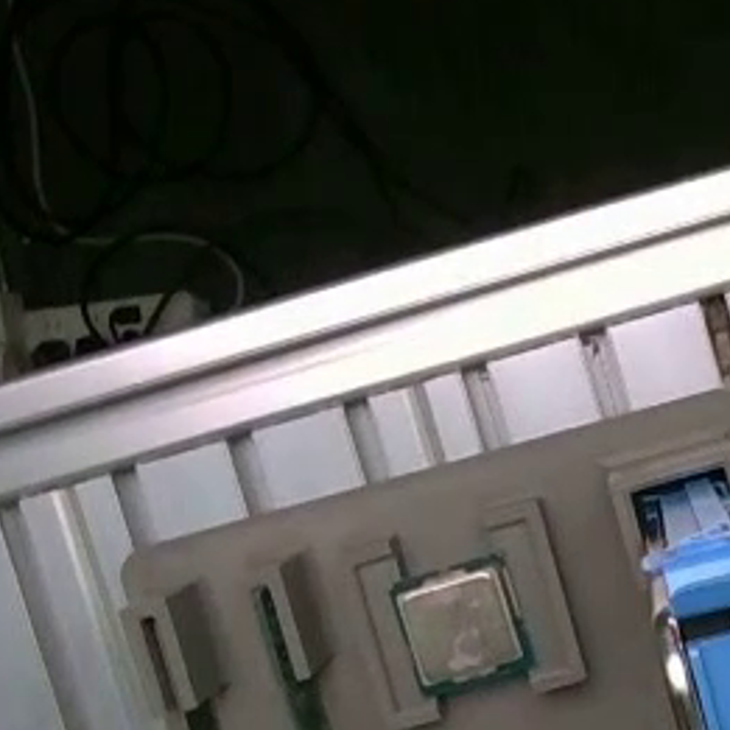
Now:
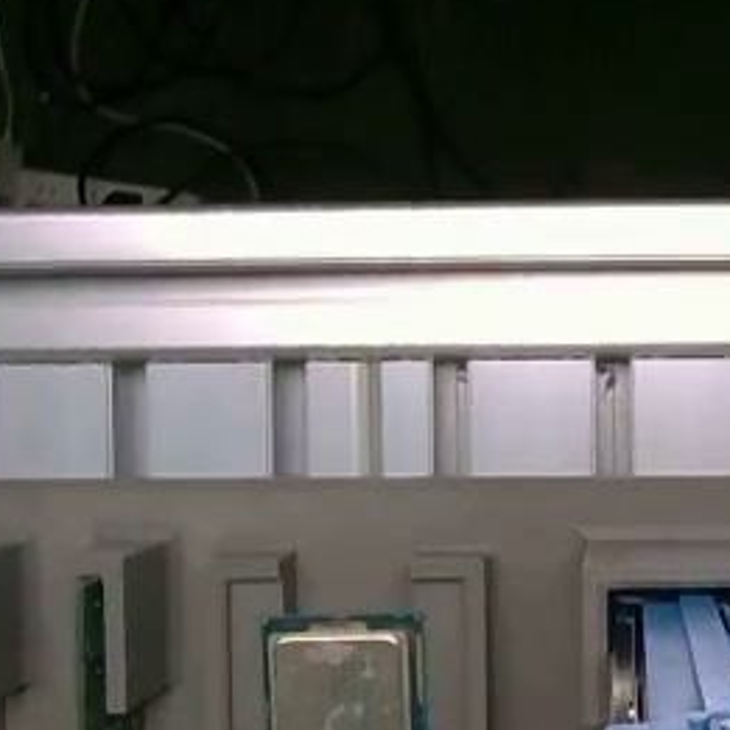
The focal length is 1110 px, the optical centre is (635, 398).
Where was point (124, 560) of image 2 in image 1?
[279, 569]
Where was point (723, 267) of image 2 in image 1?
[653, 239]
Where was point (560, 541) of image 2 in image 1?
[588, 472]
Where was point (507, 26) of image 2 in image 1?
[423, 61]
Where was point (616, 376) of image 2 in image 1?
[598, 344]
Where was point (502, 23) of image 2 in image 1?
[418, 60]
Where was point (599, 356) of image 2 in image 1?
[581, 333]
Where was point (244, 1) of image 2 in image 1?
[181, 104]
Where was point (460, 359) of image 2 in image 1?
[479, 364]
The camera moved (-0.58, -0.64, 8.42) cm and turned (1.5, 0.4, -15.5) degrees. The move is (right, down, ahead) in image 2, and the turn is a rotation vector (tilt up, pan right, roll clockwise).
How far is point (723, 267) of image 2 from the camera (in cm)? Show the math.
Same point in image 1: (653, 239)
Lens distortion: small
Corrected for the turn = (653, 239) rotated by (-1.5, -0.4, 15.5) degrees = (683, 278)
Parallax in x = 683 - 723 = -40 px
Pixels from centre = 683 - 635 = 48 px
Depth = (focal length * move right - pixels from centre * move ahead) / parallax = (1110 * (-0.58) - 48 * 8.42) / (-40) = (-643.8 - 404.16) / (-40) = -1047.96 / (-40) = 26.2 cm
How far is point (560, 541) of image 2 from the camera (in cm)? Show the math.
Same point in image 1: (588, 472)
Lens distortion: small
Corrected for the turn = (588, 472) rotated by (-1.5, -0.4, 15.5) degrees = (558, 485)
Parallax in y = 485 - 541 = -56 px
Pixels from centre = 485 - 398 = 87 px
Depth = (focal length * move down - pixels from centre * move ahead) / parallax = (1110 * (-0.64) - 87 * 8.42) / (-56) = (-710.4 - 732.54) / (-56) = -1442.94 / (-56) = 25.8 cm
